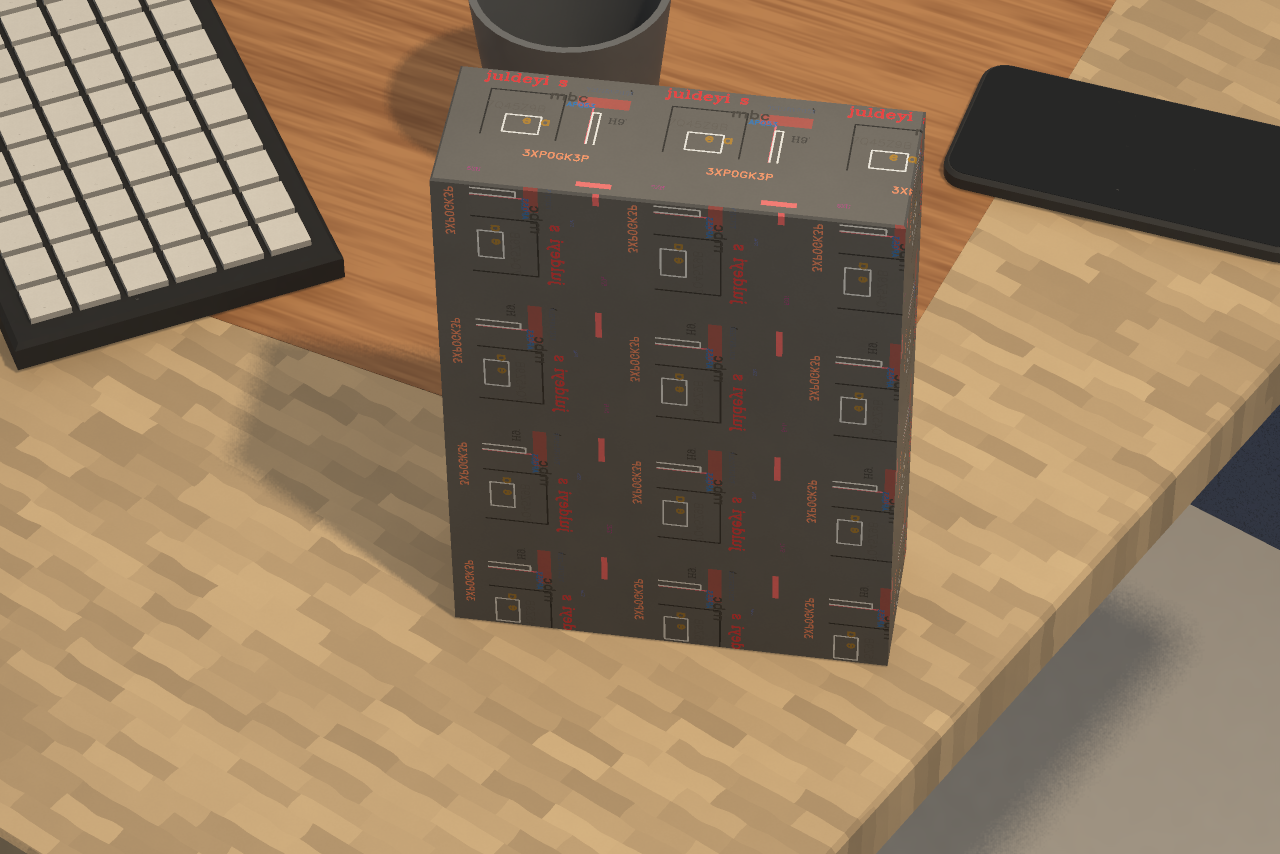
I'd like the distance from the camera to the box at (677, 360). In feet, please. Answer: approximately 5.2 ft
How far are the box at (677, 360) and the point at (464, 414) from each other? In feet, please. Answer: approximately 0.3 ft
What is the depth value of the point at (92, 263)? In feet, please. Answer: approximately 5.9 ft
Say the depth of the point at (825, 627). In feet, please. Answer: approximately 5.5 ft
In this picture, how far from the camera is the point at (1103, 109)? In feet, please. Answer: approximately 6.1 ft
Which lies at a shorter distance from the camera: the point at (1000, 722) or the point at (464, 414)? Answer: the point at (464, 414)
